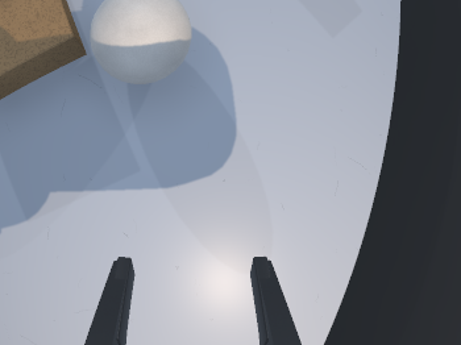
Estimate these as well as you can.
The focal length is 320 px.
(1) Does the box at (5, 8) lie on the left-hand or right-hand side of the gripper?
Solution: Left for the box at (5, 8).
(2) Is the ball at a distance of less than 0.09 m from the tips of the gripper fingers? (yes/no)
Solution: no
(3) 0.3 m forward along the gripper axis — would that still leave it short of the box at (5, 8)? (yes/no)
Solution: no
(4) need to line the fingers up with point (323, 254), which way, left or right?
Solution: The answer is right.
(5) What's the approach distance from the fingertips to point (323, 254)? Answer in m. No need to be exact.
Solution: 0.07 m ahead.
